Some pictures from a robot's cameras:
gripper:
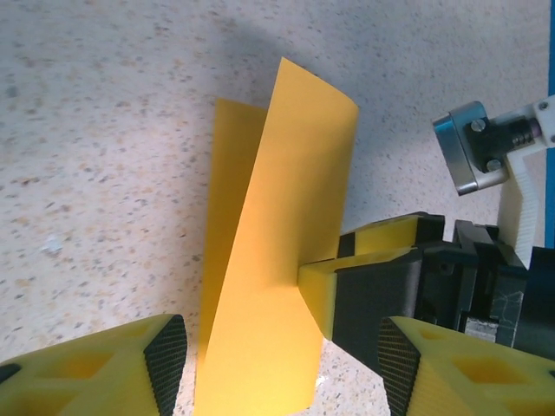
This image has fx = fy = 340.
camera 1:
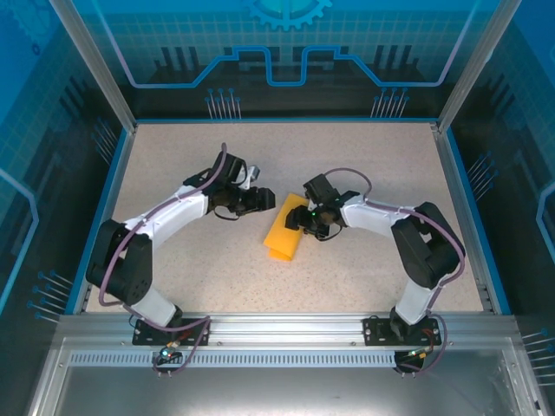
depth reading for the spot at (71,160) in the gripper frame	16 cm
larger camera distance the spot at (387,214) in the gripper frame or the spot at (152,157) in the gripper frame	the spot at (387,214) in the gripper frame
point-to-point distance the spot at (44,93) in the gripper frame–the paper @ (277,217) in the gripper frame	12 cm
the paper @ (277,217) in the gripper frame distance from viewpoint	18 cm
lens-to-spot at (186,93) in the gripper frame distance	19 cm
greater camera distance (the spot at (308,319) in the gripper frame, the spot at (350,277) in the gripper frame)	the spot at (308,319) in the gripper frame
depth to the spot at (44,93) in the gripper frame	15 cm
